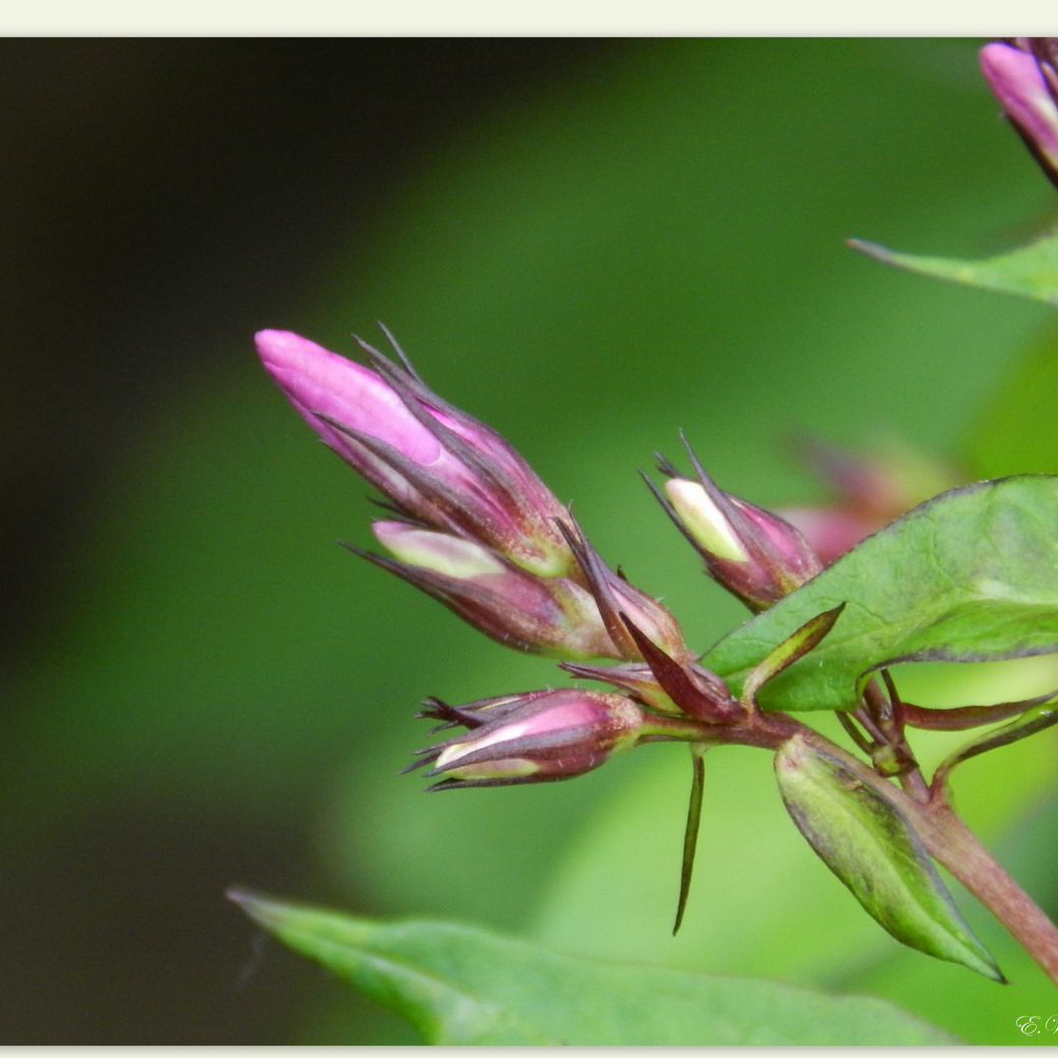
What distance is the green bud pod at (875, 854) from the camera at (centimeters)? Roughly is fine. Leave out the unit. 9
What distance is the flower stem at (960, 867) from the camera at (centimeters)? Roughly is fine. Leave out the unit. 9
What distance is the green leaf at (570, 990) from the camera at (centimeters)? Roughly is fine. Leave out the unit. 11
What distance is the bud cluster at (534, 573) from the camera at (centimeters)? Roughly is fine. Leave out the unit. 9
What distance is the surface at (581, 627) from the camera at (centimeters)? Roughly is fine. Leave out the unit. 9
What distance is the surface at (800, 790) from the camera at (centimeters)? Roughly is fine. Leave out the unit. 9
